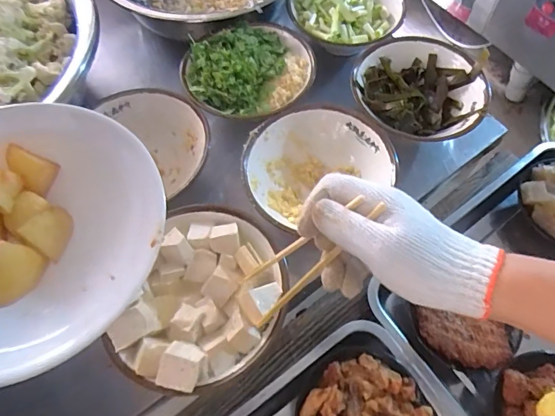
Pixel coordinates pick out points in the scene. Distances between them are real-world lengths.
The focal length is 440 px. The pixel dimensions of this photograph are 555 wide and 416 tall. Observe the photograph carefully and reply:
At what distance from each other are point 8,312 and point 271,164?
34.2 cm

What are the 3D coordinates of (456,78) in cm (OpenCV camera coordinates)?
(25.5, -18.5, 58.5)

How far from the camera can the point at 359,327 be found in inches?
20.60

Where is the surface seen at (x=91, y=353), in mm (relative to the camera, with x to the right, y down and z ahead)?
(-193, 148, 500)

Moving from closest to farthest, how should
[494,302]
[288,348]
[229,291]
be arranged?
1. [494,302]
2. [229,291]
3. [288,348]

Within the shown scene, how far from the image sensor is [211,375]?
43.9cm

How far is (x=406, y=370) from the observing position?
492 mm

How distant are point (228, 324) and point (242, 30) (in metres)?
0.41

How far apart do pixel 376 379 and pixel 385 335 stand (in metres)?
0.05

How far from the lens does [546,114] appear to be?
53.46 inches

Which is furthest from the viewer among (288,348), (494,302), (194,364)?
(288,348)

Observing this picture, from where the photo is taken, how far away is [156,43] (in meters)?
0.73

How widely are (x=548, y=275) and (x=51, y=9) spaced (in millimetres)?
633

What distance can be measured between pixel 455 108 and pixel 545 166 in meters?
0.15

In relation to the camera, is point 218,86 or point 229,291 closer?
point 229,291

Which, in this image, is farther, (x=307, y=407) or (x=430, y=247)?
(x=307, y=407)

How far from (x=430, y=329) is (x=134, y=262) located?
35.5 centimetres

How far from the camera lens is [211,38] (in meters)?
0.62

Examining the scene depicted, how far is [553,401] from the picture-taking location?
0.44 metres

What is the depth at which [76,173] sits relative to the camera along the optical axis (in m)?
0.32

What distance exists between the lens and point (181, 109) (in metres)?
0.58

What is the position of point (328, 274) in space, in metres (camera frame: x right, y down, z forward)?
(0.042, 0.050, 0.351)

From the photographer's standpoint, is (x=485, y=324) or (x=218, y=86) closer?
(x=485, y=324)
